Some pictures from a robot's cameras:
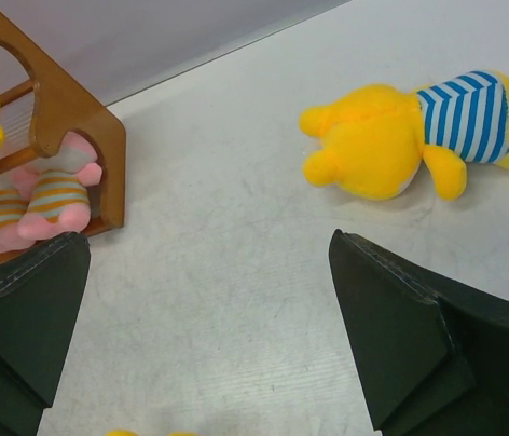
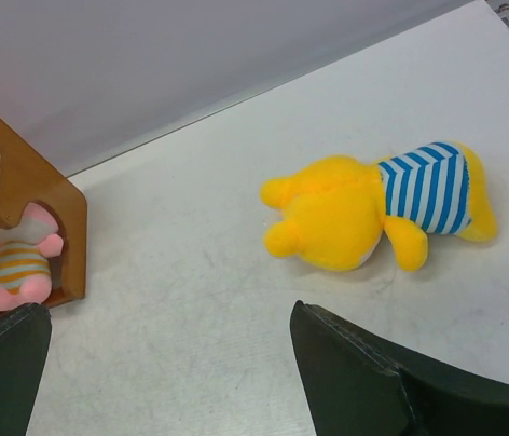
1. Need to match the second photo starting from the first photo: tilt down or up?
up
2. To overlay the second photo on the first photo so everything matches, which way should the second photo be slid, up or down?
up
